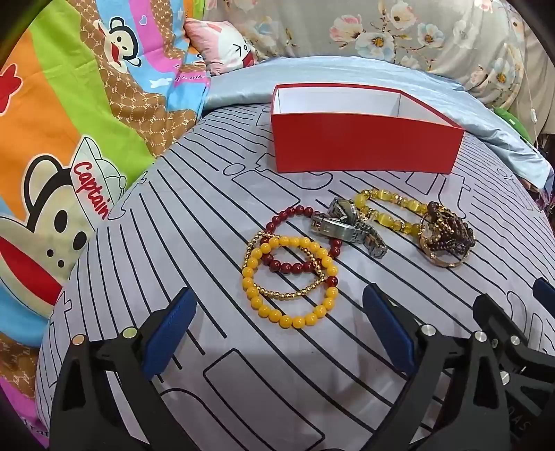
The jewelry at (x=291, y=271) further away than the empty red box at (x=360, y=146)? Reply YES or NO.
NO.
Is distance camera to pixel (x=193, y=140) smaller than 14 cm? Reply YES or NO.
NO.
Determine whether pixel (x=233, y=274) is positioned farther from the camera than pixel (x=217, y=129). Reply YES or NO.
NO.
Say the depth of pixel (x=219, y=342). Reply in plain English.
Estimated at 11.3 cm.
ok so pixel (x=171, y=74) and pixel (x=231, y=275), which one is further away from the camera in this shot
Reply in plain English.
Farther: pixel (x=171, y=74)
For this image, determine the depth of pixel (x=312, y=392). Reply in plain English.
It's roughly 8.9 cm from the lens.
